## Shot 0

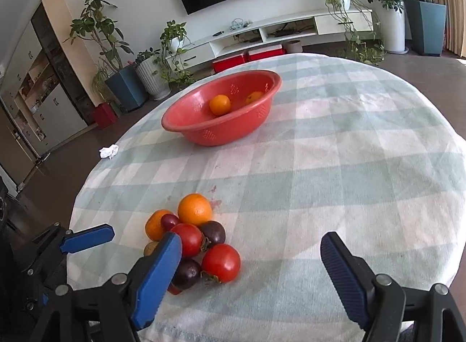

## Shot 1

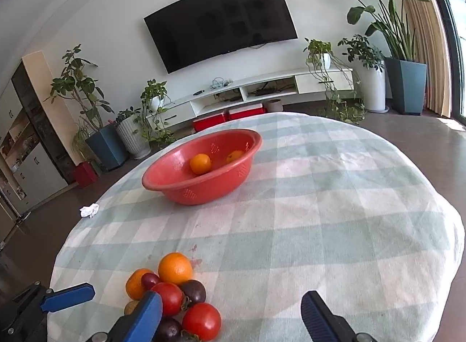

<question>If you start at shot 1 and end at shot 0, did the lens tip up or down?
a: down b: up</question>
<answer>a: down</answer>
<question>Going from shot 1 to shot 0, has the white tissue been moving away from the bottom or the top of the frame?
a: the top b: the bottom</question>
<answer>b: the bottom</answer>
